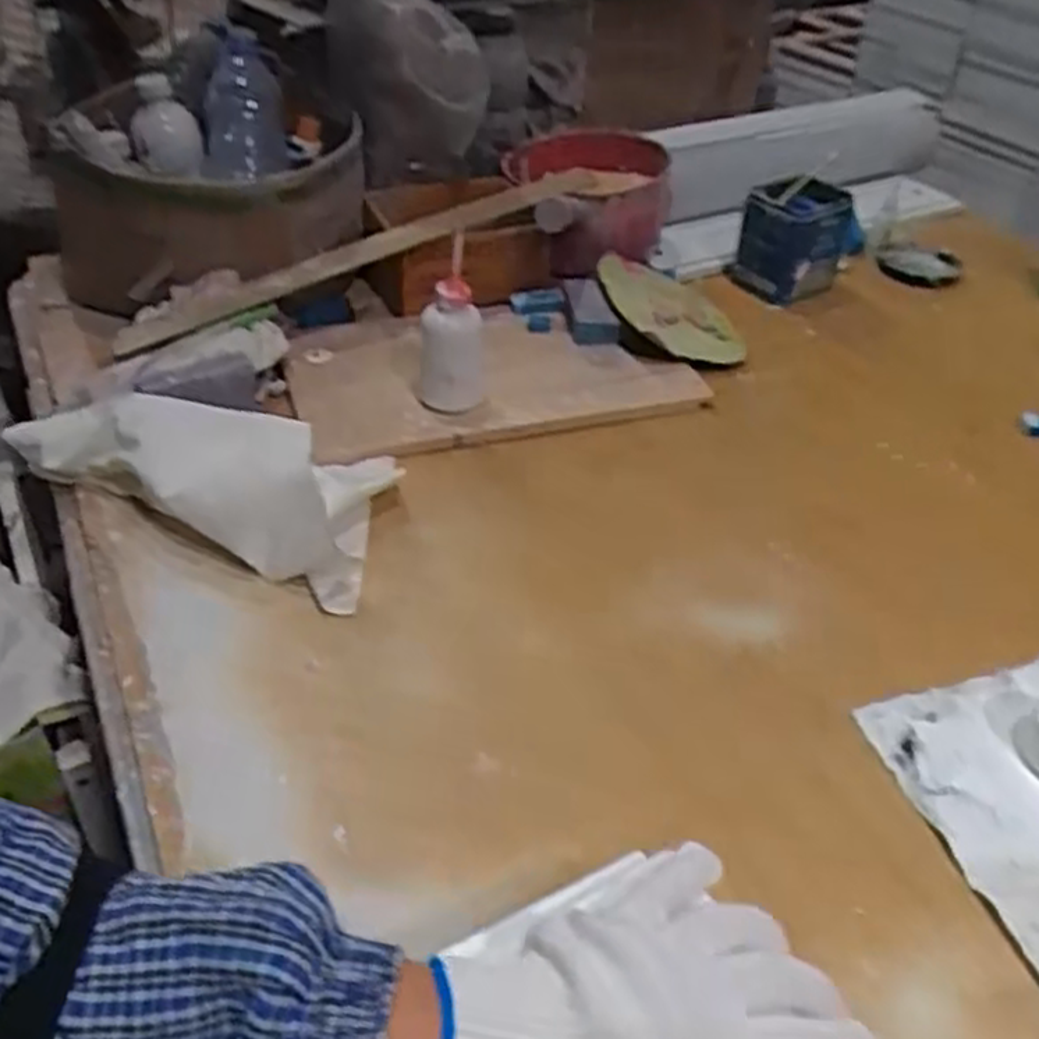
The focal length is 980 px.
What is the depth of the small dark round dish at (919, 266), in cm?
122.7
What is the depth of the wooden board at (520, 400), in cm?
98.5
